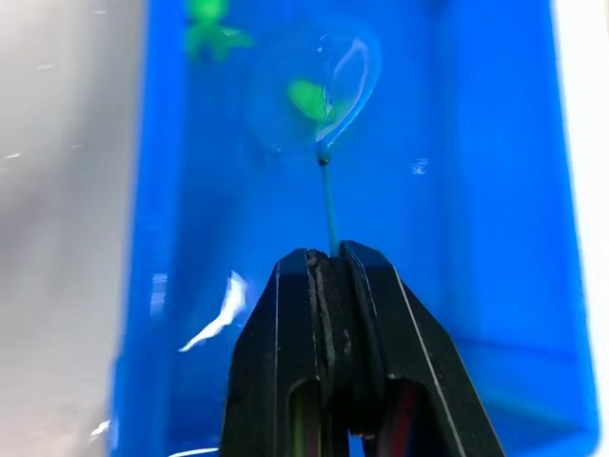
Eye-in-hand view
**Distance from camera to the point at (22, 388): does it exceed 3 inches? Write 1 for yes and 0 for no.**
1

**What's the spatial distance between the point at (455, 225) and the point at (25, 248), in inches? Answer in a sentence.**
Going straight from the point at (455, 225) to the point at (25, 248) covers 7.6 inches.

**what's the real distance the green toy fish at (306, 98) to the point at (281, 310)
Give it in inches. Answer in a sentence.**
Measured in 3D, the distance from the green toy fish at (306, 98) to the point at (281, 310) is 4.6 inches.

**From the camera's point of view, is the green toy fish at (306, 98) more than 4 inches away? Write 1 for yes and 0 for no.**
1

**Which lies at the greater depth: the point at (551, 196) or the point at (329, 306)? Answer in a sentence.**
Between the point at (551, 196) and the point at (329, 306), the one lying at greater depth is the point at (551, 196).

